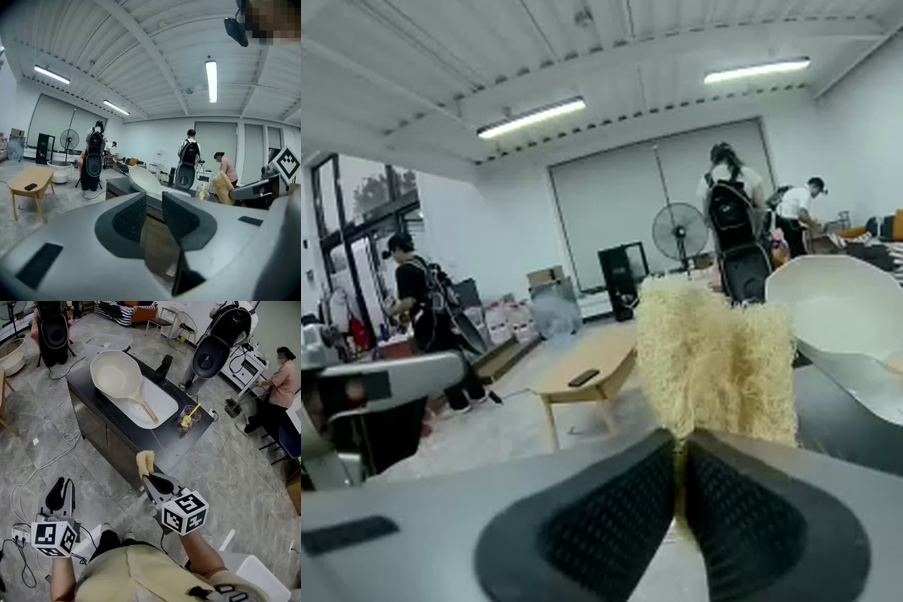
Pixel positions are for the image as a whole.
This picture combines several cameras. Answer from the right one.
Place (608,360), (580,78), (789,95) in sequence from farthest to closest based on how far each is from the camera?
(789,95) > (580,78) > (608,360)

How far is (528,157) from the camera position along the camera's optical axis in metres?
4.96

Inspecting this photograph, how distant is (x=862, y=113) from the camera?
110.35 inches

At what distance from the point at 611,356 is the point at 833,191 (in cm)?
458.7

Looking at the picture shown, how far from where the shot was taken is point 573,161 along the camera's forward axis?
492.3 centimetres

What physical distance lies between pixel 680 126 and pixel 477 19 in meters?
3.36

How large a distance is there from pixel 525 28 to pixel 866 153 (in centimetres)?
429.2

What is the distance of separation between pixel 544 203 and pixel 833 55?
4.76 metres

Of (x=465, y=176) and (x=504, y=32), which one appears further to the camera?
(x=465, y=176)

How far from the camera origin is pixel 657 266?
16.085ft

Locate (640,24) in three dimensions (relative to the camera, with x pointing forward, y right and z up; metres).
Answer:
(2.175, 0.199, 2.395)

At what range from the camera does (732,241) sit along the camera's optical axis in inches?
74.78

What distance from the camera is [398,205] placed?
5.76 meters

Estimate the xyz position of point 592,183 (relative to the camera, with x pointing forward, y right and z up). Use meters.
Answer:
(4.938, -0.199, 1.883)

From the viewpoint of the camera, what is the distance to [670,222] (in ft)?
14.00

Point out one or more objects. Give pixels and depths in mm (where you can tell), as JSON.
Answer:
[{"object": "pan", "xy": [852, 316], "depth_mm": 569}, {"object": "scrubber", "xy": [711, 366]}]

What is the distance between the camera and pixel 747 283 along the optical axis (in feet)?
6.21

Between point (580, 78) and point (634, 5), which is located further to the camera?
point (580, 78)
